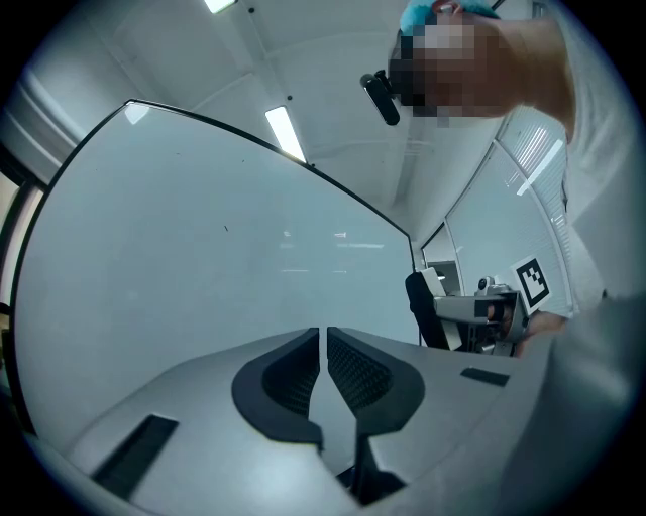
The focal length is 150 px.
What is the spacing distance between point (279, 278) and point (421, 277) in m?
0.212

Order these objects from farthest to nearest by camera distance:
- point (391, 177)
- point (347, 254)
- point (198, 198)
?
1. point (391, 177)
2. point (347, 254)
3. point (198, 198)

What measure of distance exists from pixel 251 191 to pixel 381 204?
3064 mm

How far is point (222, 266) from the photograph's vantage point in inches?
7.72

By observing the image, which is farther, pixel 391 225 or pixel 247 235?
pixel 391 225

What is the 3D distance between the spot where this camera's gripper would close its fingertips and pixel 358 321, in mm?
265

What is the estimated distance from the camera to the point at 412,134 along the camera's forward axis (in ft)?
5.001

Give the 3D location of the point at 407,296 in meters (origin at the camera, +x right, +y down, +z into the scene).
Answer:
(0.334, 0.158, 0.550)

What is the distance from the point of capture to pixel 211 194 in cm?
20.6

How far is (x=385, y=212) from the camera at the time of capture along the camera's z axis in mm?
2818

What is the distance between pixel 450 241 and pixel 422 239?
0.741m

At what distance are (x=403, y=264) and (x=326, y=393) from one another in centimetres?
53.8

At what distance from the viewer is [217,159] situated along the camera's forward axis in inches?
8.71

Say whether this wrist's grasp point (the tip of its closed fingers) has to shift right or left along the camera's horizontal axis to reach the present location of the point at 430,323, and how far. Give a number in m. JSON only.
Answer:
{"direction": "right", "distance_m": 0.122}

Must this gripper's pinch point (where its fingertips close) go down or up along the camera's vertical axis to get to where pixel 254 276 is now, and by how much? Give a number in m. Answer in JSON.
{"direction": "up", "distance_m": 0.023}

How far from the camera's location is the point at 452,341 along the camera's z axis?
0.136 metres

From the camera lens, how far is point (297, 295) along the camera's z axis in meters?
0.262

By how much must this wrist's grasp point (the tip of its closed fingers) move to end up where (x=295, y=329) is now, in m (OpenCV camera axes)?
(-0.055, 0.069, 0.131)

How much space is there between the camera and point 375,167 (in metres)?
2.090

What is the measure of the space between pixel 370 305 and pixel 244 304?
31.0 cm

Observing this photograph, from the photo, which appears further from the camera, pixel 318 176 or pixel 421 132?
pixel 421 132

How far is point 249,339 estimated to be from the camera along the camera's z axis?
19.2cm

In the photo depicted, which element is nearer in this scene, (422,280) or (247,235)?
(422,280)

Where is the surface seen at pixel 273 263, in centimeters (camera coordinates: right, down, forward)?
(-8.4, 1.1, 24.9)

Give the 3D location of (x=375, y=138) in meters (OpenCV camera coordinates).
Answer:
(0.692, -1.557, 1.638)

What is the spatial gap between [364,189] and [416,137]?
1.202 m

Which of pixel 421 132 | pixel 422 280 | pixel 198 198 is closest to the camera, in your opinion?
pixel 422 280
